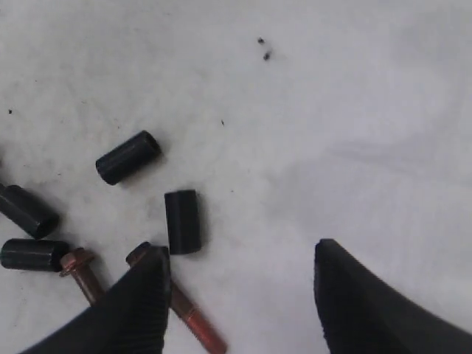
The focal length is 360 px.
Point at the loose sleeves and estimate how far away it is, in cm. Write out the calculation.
Pixel: (183, 221)
Edge pixels: (181, 190), (186, 254)
Apparent size = sqrt((186 - 181)^2 + (254 - 190)^2) = 64 px
Physical size: about 3.3 cm
Depth = focal length * physical size / apparent size = 360 * 3.3 / 64 = 18.6 cm
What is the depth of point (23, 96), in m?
0.225
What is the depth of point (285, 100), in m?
0.202
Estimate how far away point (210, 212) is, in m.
0.203
